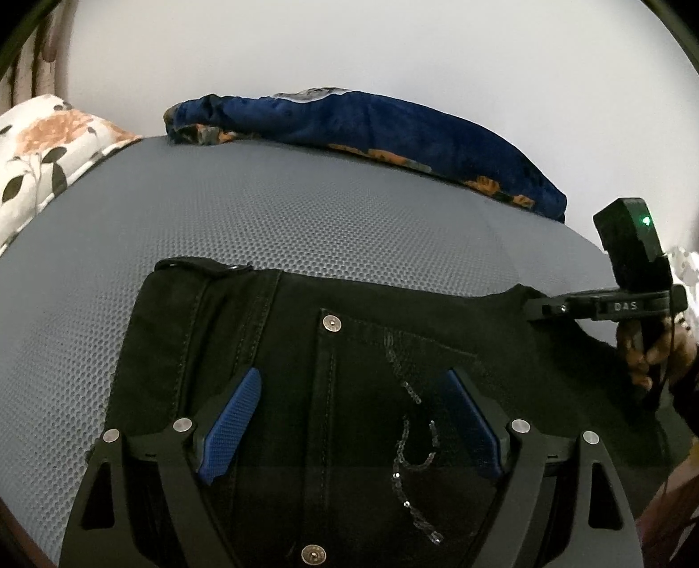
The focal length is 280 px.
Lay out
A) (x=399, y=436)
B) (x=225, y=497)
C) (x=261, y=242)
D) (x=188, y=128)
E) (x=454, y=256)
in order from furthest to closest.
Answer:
(x=188, y=128) → (x=454, y=256) → (x=261, y=242) → (x=399, y=436) → (x=225, y=497)

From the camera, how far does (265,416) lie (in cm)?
10.8

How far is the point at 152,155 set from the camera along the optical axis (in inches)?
13.34

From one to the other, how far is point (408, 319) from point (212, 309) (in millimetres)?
117

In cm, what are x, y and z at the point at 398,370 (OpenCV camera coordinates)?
(2.7, 4.7, 14.4)

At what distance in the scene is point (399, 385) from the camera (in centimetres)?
13.7

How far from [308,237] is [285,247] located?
0.03m

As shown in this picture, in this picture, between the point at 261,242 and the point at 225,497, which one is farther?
the point at 261,242

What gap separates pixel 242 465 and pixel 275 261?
15.8cm

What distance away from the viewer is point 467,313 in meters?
0.19

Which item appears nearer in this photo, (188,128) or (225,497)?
(225,497)

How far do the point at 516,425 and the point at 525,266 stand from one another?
0.30 m

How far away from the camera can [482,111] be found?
420mm

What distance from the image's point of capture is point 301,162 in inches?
14.73

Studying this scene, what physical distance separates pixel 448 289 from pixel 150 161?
0.46 metres

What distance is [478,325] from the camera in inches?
7.30

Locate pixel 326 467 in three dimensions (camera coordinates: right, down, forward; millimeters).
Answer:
(-10, 79, 99)

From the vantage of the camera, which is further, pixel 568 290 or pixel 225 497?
pixel 568 290

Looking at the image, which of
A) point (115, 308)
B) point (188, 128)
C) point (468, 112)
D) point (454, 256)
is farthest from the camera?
point (468, 112)

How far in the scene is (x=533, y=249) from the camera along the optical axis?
1.147 ft

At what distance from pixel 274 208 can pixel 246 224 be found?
4.1 centimetres

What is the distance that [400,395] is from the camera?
0.438ft

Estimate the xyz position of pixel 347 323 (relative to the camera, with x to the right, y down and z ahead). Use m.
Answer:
(-0.001, 0.022, 0.155)
